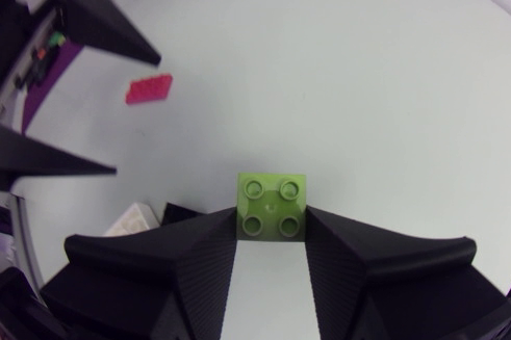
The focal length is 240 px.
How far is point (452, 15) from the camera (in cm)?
21.9
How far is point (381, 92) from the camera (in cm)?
19.7
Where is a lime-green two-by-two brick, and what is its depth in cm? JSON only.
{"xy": [270, 192], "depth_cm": 10.8}
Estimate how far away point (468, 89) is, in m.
0.179
